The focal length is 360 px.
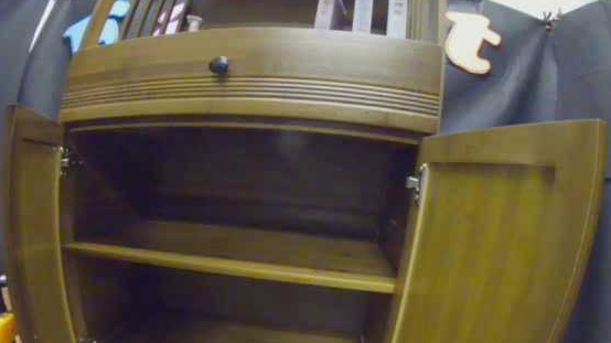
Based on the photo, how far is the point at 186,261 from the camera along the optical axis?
461mm

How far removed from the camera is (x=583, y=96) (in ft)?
2.619

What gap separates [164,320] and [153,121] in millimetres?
558

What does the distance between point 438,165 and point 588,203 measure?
0.782 ft

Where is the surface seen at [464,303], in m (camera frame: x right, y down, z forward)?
(0.139, 0.122, 0.260)

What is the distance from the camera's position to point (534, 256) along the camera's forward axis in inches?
7.21

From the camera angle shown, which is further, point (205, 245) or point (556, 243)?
point (205, 245)

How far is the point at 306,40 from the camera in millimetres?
456

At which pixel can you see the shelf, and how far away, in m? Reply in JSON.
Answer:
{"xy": [240, 257], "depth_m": 0.505}

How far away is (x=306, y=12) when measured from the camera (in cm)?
85.3

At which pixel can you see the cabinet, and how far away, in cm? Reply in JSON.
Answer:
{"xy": [250, 83], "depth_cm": 45.4}

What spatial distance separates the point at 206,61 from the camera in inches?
18.21

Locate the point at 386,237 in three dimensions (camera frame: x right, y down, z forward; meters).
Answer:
(0.152, 0.137, 0.635)

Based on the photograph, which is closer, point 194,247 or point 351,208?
point 194,247

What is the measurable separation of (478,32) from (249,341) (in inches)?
48.87

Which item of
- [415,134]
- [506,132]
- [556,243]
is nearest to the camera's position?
[556,243]

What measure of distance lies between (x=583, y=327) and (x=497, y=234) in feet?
2.502

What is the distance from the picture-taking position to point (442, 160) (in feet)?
1.203

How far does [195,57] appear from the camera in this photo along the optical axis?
464mm
